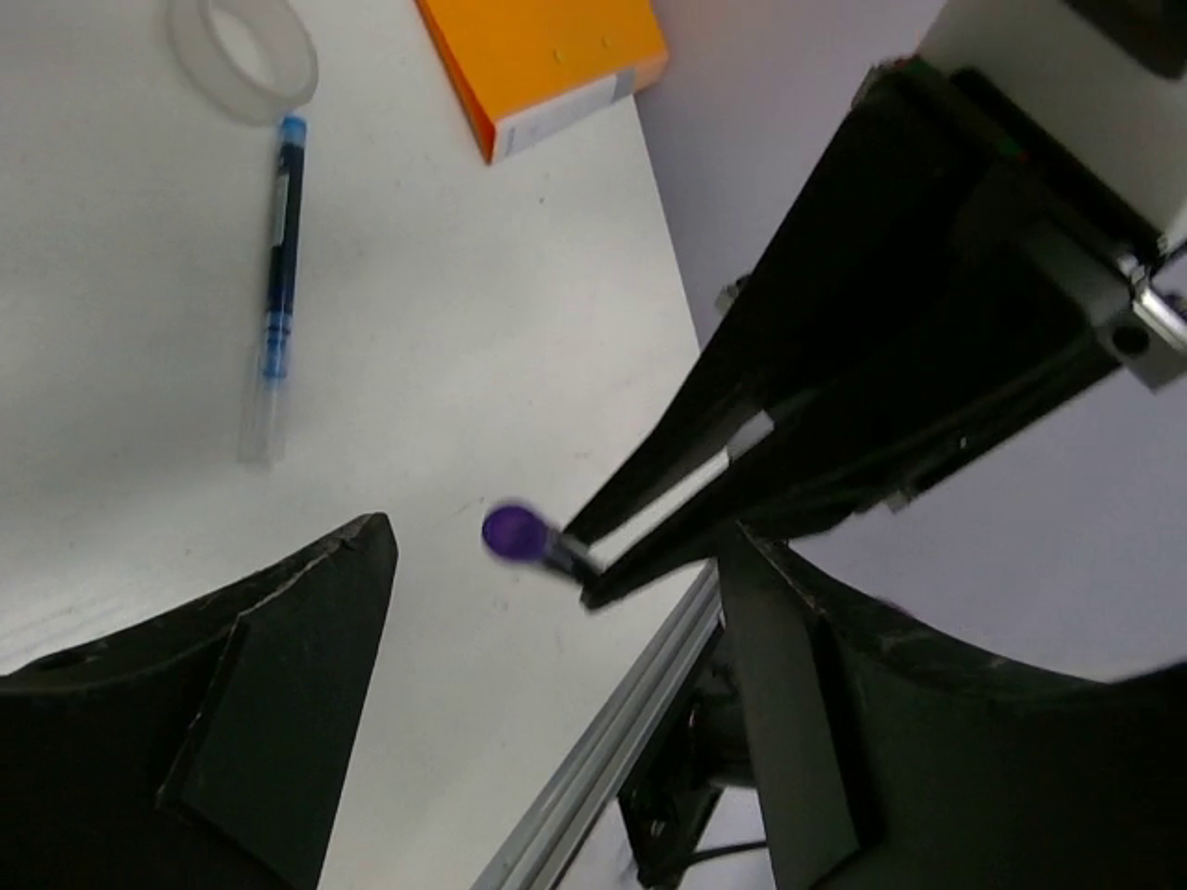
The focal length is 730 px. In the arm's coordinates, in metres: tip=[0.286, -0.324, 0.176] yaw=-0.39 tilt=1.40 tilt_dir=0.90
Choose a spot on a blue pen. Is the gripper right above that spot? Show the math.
Blue pen: pixel (279, 241)
Where the gripper would land: (140, 594)
Gap right in the image ≈ 0.018 m
Gap up in the image ≈ 0.138 m
Image right, in the arm's axes = (cos(yaw), sin(yaw)) = (cos(-0.39), sin(-0.39)) = (0.925, -0.380)
Image up, in the arm's axes = (-sin(yaw), cos(yaw)) = (0.380, 0.925)
Move = gap right × image right + gap up × image up = 0.018 × (0.925, -0.380) + 0.138 × (0.380, 0.925) = (0.069, 0.121) m
Goal = tip + move = (0.286, -0.324) + (0.069, 0.121) = (0.355, -0.203) m
Distance to move = √(0.069² + 0.121²) = 0.139 m
Lined up (within 0.02 m)? 0.139 ≥ 0.02, so no
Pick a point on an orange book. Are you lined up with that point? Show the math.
Orange book: pixel (548, 56)
Where the gripper would land: (140, 594)
Gap right in the image ≈ 0.157 m
Gap up in the image ≈ 0.357 m
Image right, in the arm's axes = (cos(yaw), sin(yaw)) = (cos(-0.39), sin(-0.39)) = (0.925, -0.380)
Image up, in the arm's axes = (-sin(yaw), cos(yaw)) = (0.380, 0.925)
Move = gap right × image right + gap up × image up = 0.157 × (0.925, -0.380) + 0.357 × (0.380, 0.925) = (0.281, 0.271) m
Goal = tip + move = (0.286, -0.324) + (0.281, 0.271) = (0.567, -0.053) m
Distance to move = √(0.281² + 0.271²) = 0.390 m
Lined up (within 0.02 m)? 0.390 ≥ 0.02, so no
